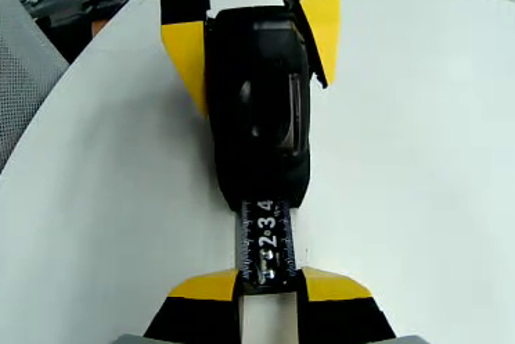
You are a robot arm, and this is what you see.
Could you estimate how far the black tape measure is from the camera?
11.6 centimetres
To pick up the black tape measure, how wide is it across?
2.3 centimetres
